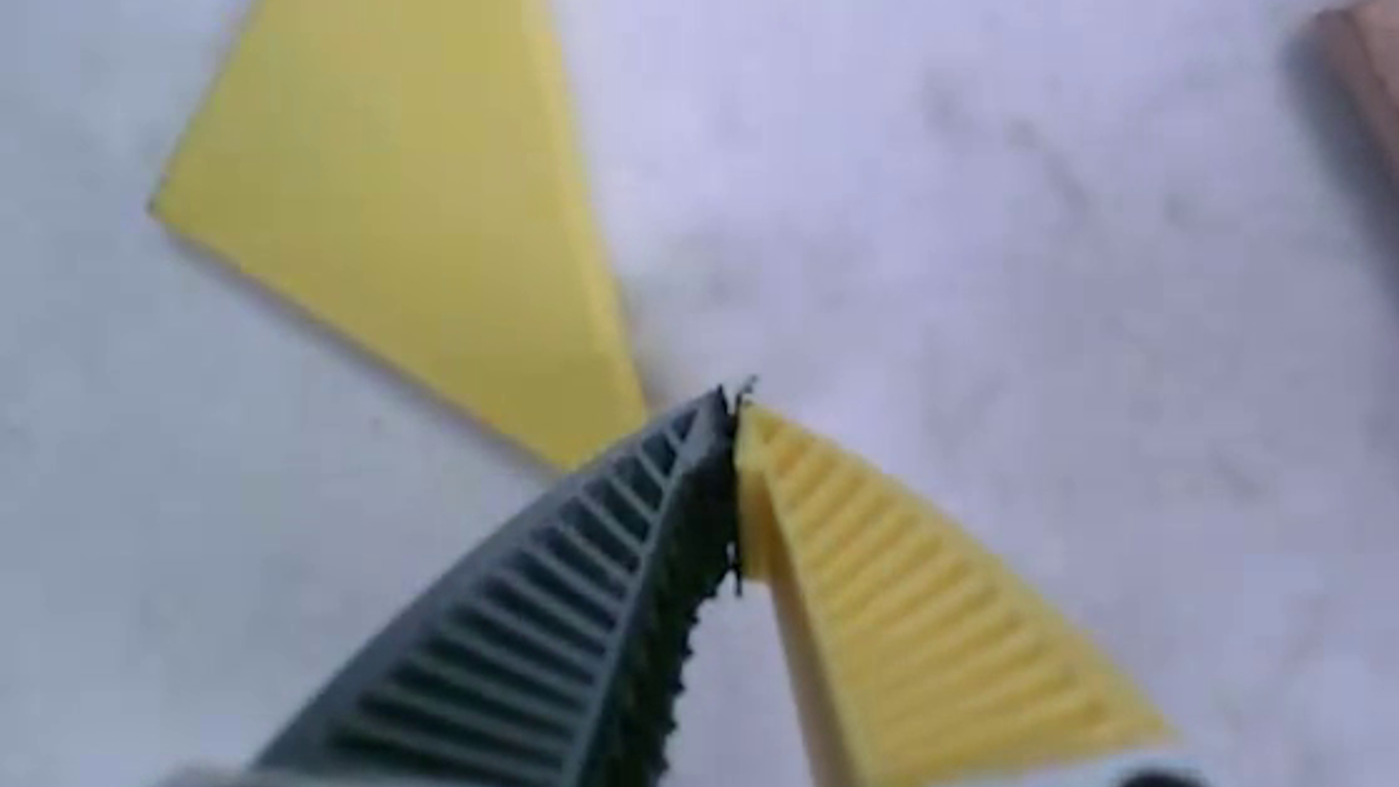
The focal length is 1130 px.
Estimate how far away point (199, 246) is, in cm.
13.7
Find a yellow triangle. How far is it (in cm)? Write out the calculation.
Position in the image: (377, 159)
Endpoints: (176, 151), (557, 61)
Apparent size = sqrt((557 - 176)**2 + (151 - 61)**2) = 391 px
Physical size ~ 4.4 cm
Distance from the camera = focal length * physical size / apparent size = 1130 * 4.4 / 391 = 12.7 cm
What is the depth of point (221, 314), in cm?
13.8
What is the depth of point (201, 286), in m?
0.137
